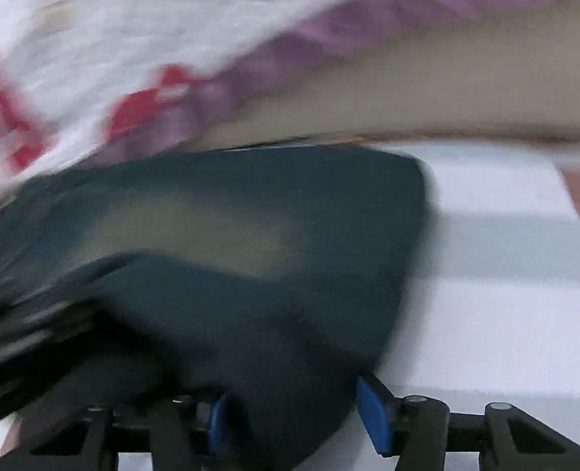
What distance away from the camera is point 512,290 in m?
0.20

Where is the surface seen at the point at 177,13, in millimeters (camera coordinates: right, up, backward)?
(-108, 221, -320)

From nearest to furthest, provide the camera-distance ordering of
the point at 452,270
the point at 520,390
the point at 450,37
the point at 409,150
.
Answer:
the point at 520,390 → the point at 452,270 → the point at 450,37 → the point at 409,150

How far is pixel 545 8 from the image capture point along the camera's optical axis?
21.6cm

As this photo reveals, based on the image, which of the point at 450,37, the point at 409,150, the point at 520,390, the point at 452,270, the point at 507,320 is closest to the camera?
the point at 520,390

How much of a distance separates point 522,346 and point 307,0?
29.6 cm

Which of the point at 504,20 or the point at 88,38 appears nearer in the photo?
the point at 504,20

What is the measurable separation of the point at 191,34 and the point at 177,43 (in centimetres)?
2.0

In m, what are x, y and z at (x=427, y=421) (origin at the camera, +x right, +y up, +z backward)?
(0.032, -0.042, -0.077)

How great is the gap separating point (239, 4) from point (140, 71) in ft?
0.47

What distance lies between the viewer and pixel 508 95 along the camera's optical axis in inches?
11.33

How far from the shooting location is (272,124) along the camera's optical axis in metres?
0.39

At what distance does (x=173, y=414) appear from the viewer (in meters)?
0.08

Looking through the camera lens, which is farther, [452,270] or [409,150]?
[409,150]

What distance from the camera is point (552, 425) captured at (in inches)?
5.27

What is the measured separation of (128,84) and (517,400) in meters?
0.46

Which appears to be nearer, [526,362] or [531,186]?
[526,362]

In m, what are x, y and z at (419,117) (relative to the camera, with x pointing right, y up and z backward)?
(0.120, 0.114, -0.337)

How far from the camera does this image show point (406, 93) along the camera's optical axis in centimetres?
32.3

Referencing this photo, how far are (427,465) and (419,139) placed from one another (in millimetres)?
318

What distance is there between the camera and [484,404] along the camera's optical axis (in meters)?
0.16

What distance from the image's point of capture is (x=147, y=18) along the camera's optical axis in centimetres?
33.0

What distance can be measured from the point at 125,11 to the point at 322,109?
0.24m
